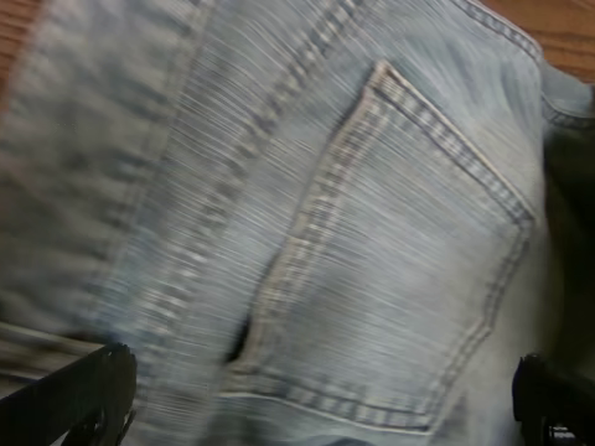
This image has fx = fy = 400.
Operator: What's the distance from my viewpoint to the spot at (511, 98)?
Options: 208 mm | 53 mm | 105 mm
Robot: 208 mm
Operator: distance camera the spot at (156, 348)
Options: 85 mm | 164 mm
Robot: 164 mm
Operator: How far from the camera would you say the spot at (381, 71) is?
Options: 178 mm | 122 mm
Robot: 178 mm
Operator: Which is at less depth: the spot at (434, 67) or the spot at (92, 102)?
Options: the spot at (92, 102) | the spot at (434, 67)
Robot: the spot at (92, 102)
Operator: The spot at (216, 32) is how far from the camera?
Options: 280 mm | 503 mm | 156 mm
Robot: 156 mm
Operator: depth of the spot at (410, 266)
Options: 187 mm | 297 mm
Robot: 187 mm
